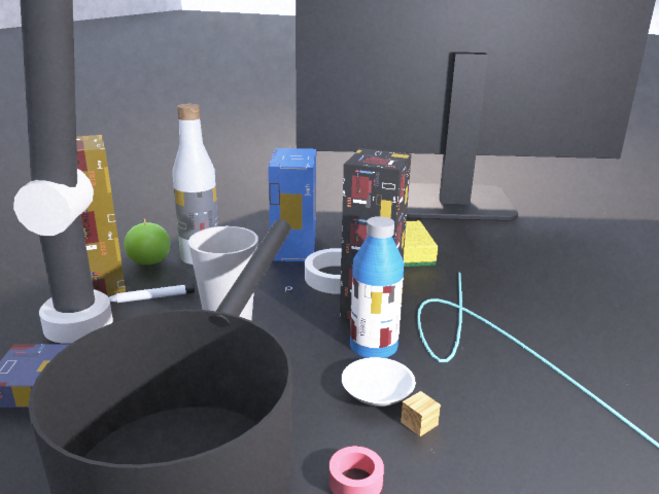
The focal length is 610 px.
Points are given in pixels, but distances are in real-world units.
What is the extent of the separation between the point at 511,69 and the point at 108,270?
0.741 meters

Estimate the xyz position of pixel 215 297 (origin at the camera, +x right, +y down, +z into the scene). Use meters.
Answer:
(-0.134, 0.060, 0.719)

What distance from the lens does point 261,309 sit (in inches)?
31.61

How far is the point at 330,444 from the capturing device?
0.580m

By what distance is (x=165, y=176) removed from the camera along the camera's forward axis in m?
1.286

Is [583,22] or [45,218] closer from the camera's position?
[45,218]

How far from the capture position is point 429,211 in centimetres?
110.3

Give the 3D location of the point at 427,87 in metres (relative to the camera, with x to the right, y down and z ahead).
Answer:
(0.174, -0.282, 1.078)

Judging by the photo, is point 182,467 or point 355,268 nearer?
point 182,467

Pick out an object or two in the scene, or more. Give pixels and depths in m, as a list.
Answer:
- box [293, 200]: 0.889 m
- marker [152, 293]: 0.817 m
- pot [171, 401]: 0.612 m

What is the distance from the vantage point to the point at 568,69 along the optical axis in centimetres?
105.7

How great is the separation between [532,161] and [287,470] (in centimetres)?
112.8

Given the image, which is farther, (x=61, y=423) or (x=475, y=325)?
(x=475, y=325)

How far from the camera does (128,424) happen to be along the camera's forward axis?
595mm

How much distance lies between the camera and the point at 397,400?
61.2 centimetres

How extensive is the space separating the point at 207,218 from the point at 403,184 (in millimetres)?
320

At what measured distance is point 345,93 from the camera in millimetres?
1086

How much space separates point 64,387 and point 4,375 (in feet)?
0.493
